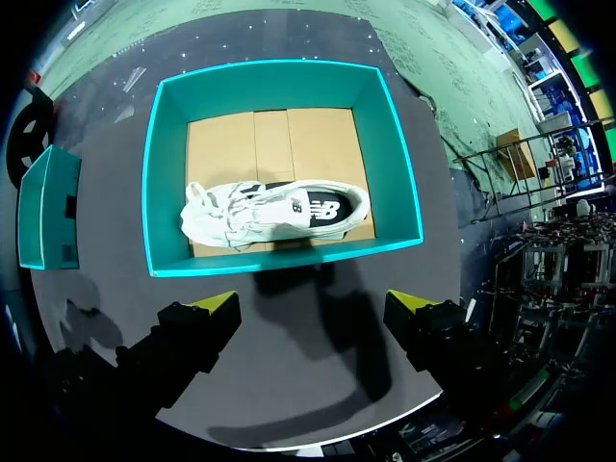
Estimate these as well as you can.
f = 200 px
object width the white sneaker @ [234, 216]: 2.9 in
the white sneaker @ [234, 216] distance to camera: 10.3 in
